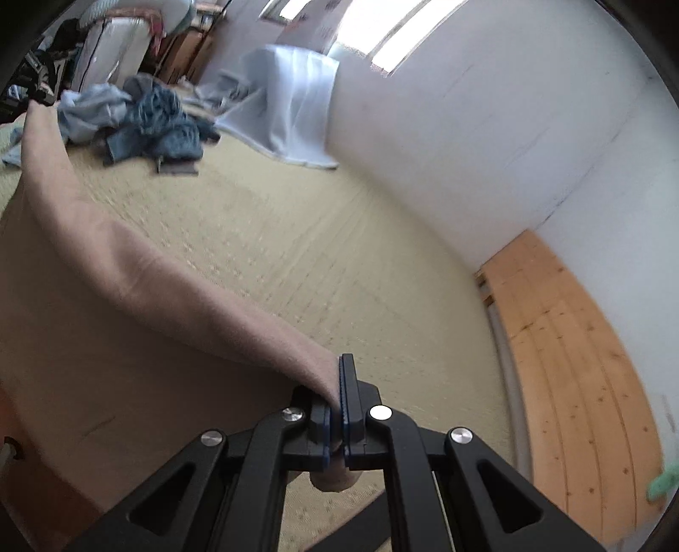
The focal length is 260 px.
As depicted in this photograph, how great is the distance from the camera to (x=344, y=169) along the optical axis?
44.92 inches

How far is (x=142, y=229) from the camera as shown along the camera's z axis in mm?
335

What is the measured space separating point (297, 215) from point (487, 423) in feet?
2.485

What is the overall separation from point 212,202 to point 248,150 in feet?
1.213

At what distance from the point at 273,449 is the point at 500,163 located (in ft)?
4.972

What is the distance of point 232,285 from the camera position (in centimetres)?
39.0

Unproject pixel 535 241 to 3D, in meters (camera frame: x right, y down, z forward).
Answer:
(1.055, -0.276, 1.057)

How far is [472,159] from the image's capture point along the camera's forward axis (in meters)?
1.092

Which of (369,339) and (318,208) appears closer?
(369,339)

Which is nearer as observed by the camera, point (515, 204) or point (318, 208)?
point (318, 208)

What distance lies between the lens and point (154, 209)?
374 mm

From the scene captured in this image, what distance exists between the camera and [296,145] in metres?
0.917

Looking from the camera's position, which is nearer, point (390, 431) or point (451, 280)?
point (390, 431)

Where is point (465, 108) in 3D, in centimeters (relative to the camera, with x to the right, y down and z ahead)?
(66.2, -94.3, 95.2)

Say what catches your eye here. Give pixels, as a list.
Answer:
- orange wooden floor (573, 383)
- beige cloth (126, 305)

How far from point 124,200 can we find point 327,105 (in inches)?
41.23

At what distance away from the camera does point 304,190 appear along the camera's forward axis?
0.754 m

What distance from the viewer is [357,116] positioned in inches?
44.42
